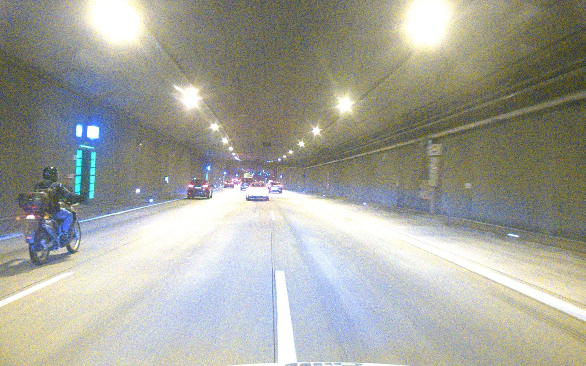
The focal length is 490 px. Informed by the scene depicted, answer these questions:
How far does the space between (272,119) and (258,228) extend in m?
14.7

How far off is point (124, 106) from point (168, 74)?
945 cm

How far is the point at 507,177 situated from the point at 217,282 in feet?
38.3

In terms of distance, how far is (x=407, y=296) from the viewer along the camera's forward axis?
21.5 ft

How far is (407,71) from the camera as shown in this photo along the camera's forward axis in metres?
15.6

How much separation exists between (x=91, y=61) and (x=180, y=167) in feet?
113

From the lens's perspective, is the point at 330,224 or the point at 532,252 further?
the point at 330,224

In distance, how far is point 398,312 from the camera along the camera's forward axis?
570 cm

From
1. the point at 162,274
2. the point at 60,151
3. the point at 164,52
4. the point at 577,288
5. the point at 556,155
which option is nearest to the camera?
the point at 577,288

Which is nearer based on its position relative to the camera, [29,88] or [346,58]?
[346,58]

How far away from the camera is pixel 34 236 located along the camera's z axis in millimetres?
8104

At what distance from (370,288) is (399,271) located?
5.26ft

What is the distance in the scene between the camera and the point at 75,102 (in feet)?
69.7

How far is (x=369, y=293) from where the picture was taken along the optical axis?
6690mm

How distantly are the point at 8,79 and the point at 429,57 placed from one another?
13.1 meters

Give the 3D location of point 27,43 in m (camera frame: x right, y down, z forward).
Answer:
(-7.76, -3.74, 14.17)

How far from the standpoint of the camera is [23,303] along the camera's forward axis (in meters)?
6.23

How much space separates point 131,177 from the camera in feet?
100

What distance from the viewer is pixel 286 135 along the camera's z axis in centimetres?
3968

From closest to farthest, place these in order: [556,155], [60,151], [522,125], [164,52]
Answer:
1. [556,155]
2. [164,52]
3. [522,125]
4. [60,151]

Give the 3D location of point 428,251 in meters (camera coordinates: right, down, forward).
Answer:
(2.90, 1.50, 10.88)

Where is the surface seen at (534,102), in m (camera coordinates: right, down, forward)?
(6.63, -2.07, 13.79)

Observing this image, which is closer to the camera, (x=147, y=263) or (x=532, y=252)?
(x=147, y=263)
